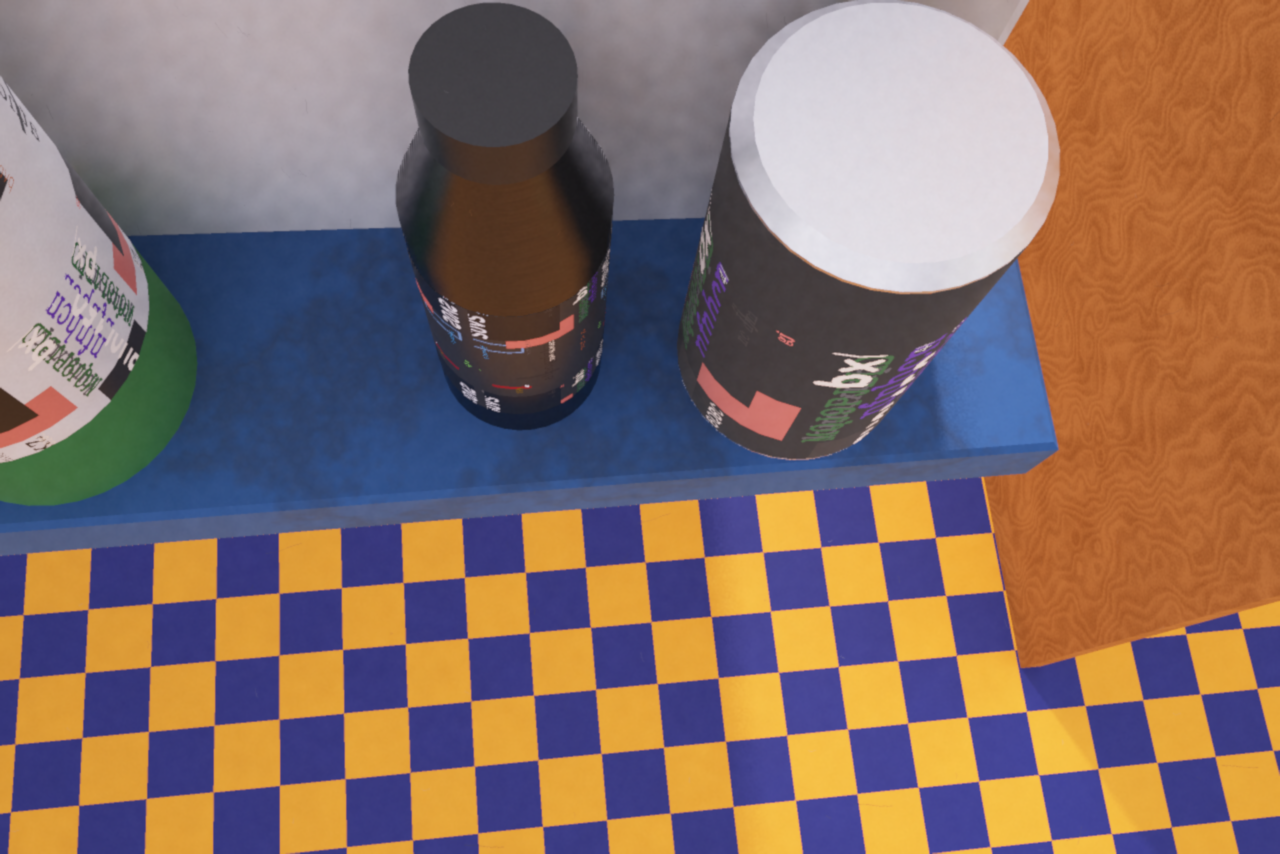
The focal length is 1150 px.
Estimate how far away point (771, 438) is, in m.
0.310
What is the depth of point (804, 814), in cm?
102.4
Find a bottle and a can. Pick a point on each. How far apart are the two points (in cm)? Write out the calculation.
Bottle: at (506, 215), depth ~ 22.1 cm
Can: at (857, 219), depth ~ 21.6 cm
Gap across the image ~ 6.7 cm
Depth gap = 22.1 - 21.6 = 0.5 cm
Total distance = sqrt(gap across the image**2 + depth gap**2) = sqrt(6.7**2 + 0.5**2) = 6.7 cm
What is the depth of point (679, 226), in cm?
35.0
